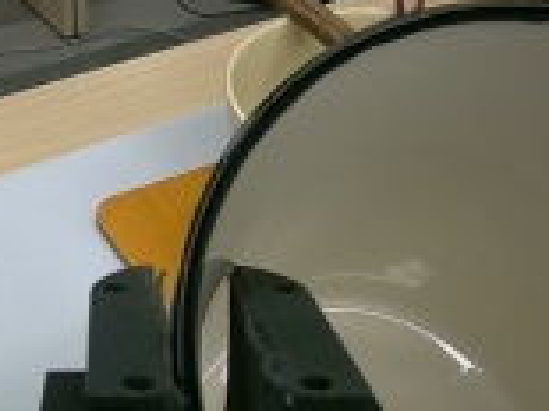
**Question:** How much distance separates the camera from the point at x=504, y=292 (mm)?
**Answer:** Roughly 160 millimeters.

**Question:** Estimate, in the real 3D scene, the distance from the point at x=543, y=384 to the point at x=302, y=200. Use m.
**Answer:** Close to 0.063 meters.

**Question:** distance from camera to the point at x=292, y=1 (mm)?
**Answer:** It's about 312 millimeters away.

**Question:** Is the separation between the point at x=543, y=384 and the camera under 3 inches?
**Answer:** no

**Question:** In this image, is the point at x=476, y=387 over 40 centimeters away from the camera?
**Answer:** no

